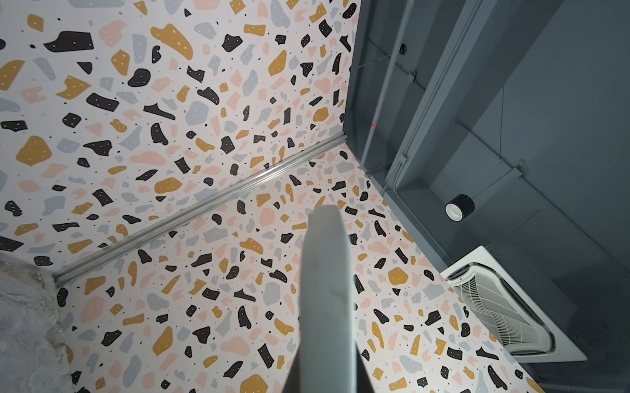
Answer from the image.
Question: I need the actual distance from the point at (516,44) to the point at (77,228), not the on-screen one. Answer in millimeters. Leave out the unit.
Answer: 2828

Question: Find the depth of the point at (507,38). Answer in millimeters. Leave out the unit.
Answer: 2038

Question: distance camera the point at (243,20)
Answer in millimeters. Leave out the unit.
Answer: 530

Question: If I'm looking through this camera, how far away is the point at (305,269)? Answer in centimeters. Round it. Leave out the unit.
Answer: 7

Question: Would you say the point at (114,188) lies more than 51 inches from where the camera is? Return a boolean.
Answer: false

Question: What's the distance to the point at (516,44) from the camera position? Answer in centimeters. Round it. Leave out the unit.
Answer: 201

